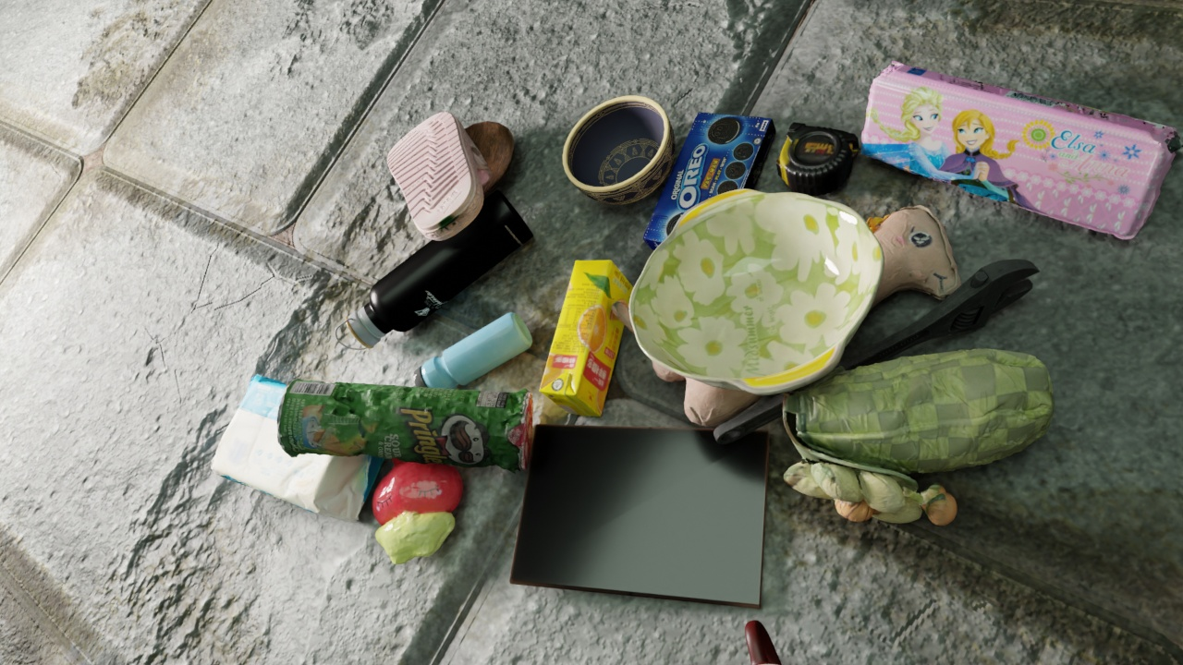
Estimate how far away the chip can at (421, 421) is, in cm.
76.2
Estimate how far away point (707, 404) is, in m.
0.685
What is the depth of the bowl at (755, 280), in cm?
64.6
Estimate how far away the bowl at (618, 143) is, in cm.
84.8
